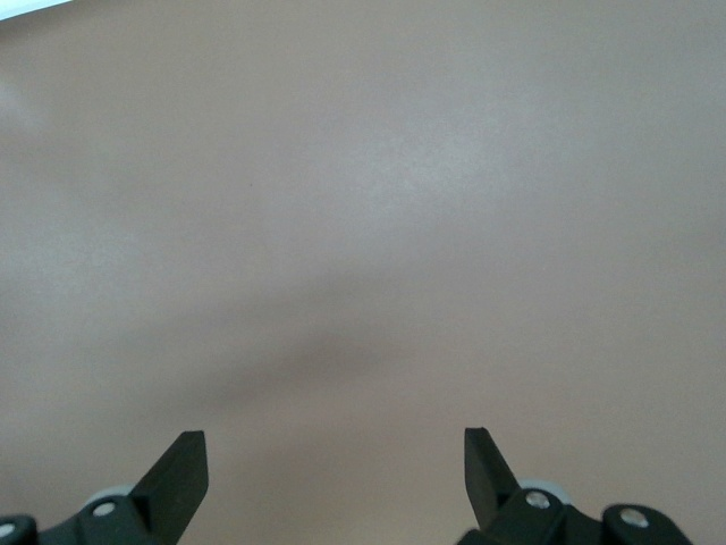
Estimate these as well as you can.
The spot at pixel [399, 414] has a depth from the camera of 0.645 meters.
The distance separating the spot at pixel [463, 235] and the spot at pixel [399, 414] is roughly 0.276 meters.
The distance from the spot at pixel [166, 175] to the spot at pixel [136, 241] is 0.102 meters.
The distance from the camera to the spot at pixel [703, 212] is 0.599 meters.
